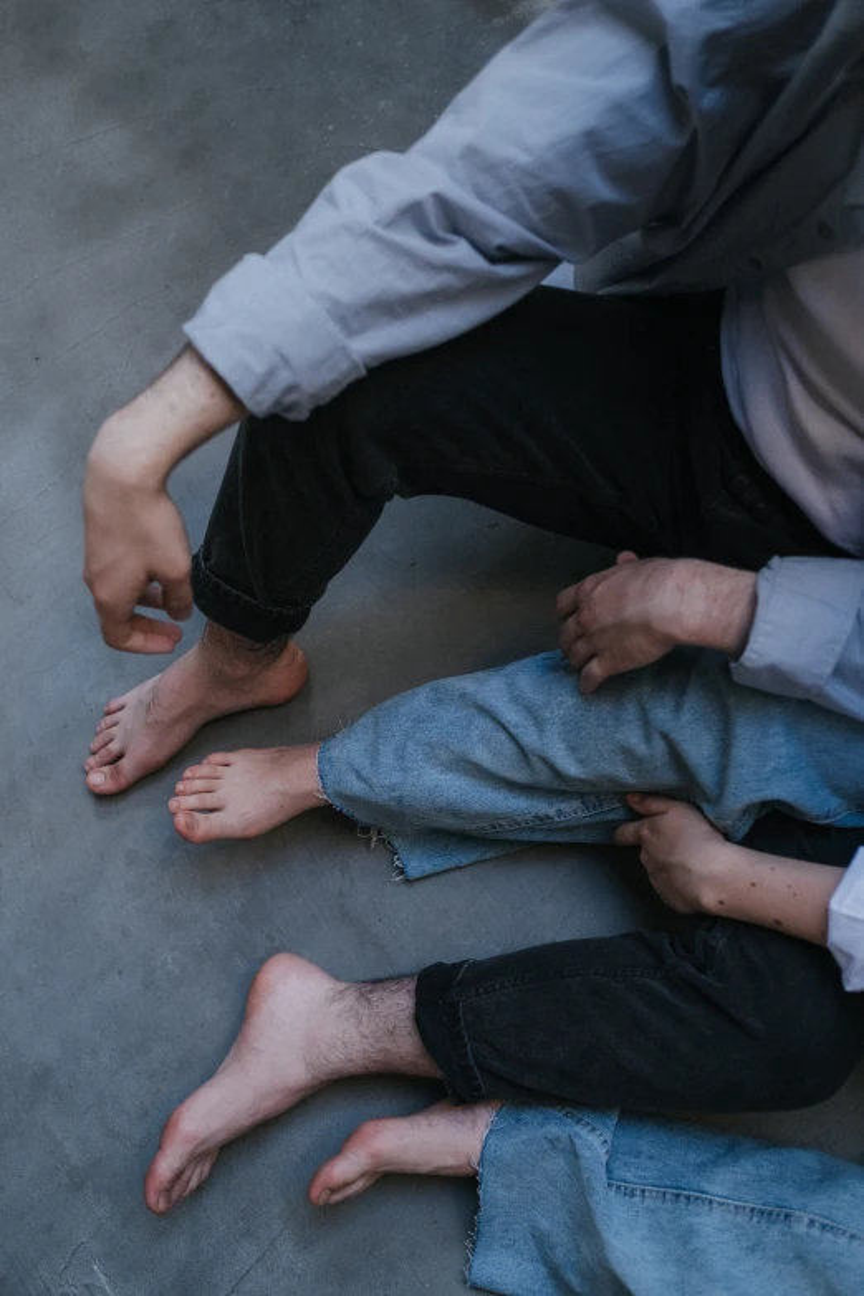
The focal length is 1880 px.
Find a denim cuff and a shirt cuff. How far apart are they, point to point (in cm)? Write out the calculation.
Denim cuff: pixel (447, 1030), depth ≈ 164.2 cm
Shirt cuff: pixel (272, 340), depth ≈ 139.3 cm
Offset across the image ≈ 57.8 cm
Depth offset = 164.2 − 139.3 = 24.9 cm
Total distance = √(offset across the image² + depth offset²) = √(57.8² + 24.9²) = 62.9 cm
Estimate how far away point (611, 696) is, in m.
1.655
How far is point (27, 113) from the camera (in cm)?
209.1
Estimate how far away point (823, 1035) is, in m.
1.582
